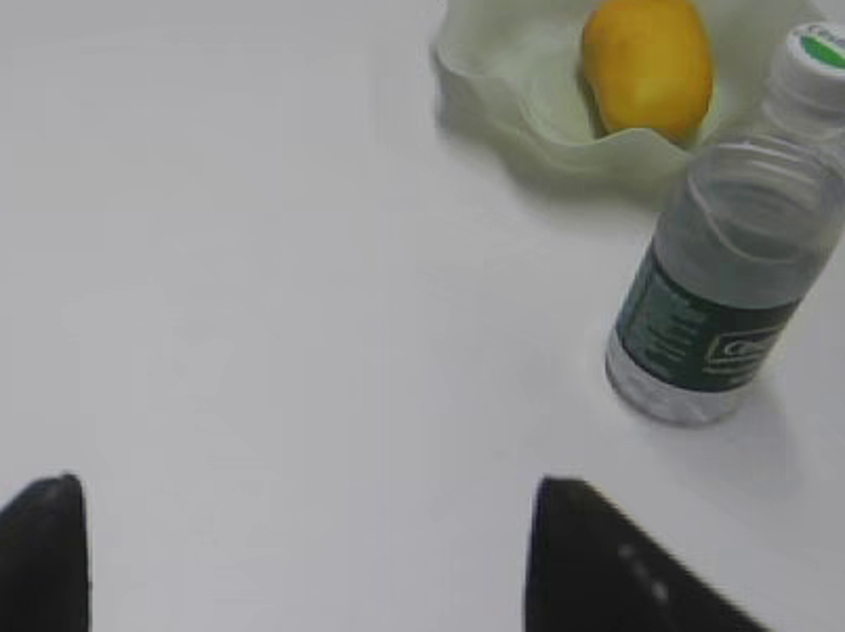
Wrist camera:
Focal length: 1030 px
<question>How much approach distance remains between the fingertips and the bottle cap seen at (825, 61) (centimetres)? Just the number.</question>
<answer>22.3</answer>
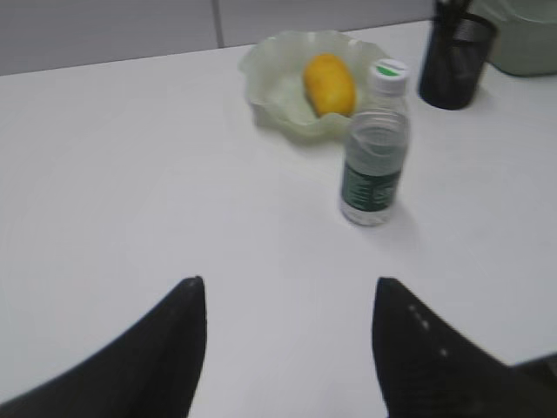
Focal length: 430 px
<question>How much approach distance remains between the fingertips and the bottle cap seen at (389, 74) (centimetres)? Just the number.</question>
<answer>24.8</answer>
